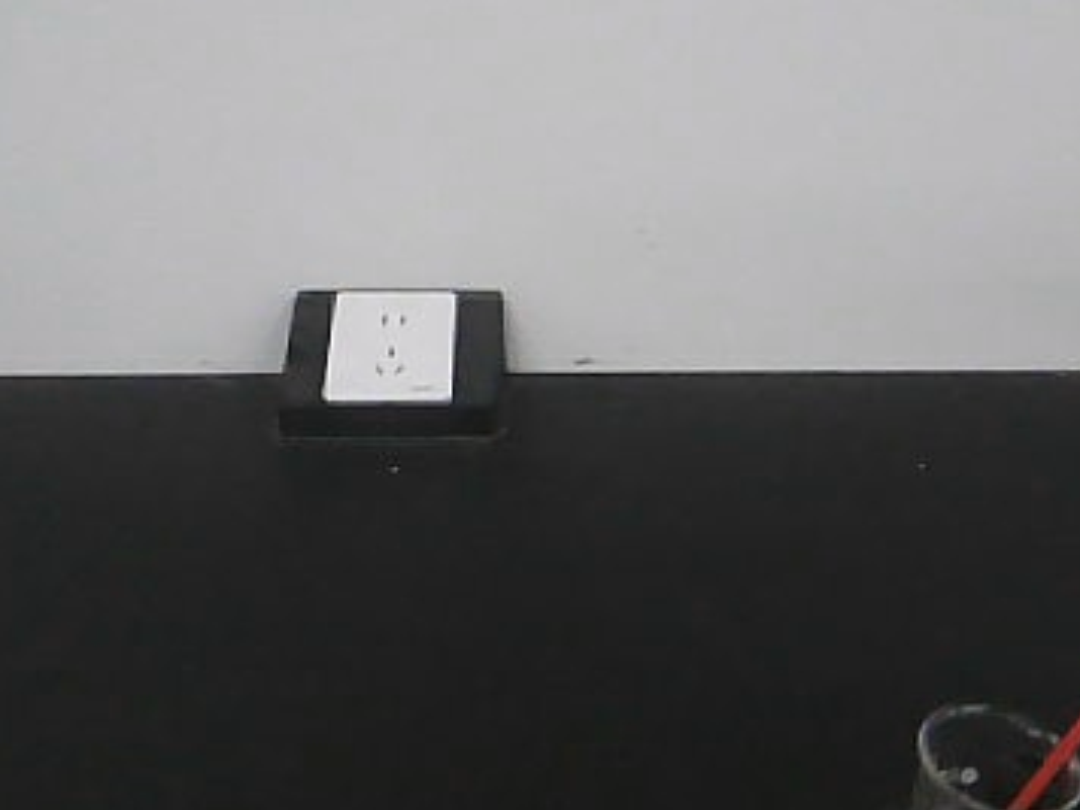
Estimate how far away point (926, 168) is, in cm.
103.3
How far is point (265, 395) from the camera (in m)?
1.07
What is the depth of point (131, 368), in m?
1.09
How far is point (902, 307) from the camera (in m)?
1.08
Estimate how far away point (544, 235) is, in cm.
105.6
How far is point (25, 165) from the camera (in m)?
1.03
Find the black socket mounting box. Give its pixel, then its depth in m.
(480, 408), 1.017 m
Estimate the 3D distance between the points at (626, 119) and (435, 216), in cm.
15.1
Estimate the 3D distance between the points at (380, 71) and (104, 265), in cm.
25.1
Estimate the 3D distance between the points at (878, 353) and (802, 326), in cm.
6.1
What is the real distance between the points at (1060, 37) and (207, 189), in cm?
58.9
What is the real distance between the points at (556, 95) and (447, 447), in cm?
24.9
